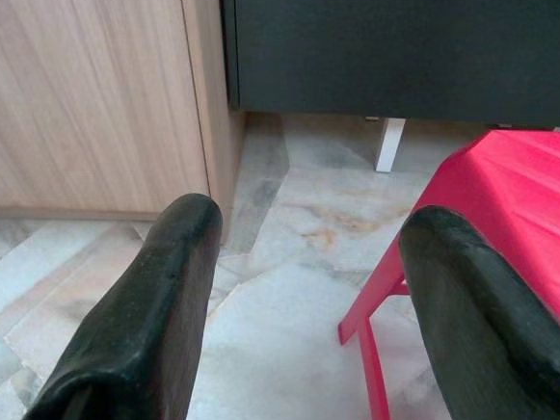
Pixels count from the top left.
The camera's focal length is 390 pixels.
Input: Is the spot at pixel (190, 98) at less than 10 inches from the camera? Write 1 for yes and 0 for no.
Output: 0
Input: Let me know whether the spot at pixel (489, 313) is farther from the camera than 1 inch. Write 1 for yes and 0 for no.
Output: 1
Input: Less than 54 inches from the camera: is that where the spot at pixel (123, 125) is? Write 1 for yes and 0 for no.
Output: 1
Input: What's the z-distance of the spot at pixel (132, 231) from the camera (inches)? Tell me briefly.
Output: Looks like 33.0 inches.
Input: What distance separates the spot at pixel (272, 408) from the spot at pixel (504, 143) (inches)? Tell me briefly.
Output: Looks like 19.6 inches.
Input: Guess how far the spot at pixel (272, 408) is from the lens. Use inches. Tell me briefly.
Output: Roughly 23.9 inches from the viewpoint.
